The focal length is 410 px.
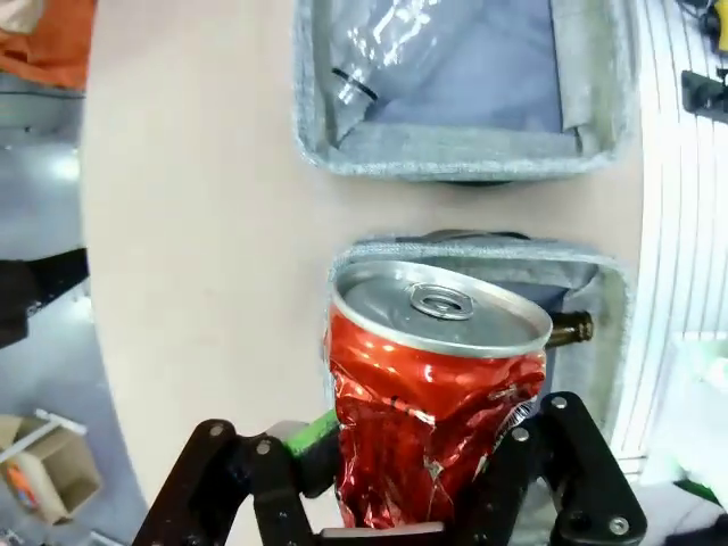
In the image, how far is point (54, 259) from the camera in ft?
3.495

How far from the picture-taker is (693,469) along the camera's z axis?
435 mm

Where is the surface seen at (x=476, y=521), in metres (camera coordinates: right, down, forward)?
(0.023, 0.050, 0.073)

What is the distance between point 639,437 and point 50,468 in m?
2.475

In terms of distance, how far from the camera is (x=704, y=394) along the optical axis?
39.9 centimetres

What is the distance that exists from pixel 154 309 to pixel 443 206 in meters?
0.329

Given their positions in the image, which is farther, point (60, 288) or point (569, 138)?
point (60, 288)

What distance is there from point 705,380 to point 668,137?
0.323 m

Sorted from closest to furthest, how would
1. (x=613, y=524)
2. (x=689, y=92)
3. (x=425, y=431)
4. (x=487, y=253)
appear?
(x=613, y=524) < (x=425, y=431) < (x=487, y=253) < (x=689, y=92)

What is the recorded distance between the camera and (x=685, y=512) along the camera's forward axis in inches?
19.73

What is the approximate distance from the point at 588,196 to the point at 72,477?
8.564 ft

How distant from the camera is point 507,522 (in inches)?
2.82

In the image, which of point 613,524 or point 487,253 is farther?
point 487,253

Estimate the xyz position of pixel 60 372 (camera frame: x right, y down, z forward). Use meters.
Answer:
(-1.598, 0.492, 1.722)

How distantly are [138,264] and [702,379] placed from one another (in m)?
0.724

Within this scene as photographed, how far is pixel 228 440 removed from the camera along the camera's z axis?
10.6cm

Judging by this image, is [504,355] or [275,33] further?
[275,33]

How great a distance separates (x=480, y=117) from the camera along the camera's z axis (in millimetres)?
311

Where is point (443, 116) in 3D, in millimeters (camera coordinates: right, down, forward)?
(65, -133, 317)

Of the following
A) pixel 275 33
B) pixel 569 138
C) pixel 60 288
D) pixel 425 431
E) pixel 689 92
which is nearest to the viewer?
pixel 425 431

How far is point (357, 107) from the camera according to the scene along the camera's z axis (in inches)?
12.67

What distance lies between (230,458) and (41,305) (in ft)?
4.182

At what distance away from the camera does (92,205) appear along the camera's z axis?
1.372 feet
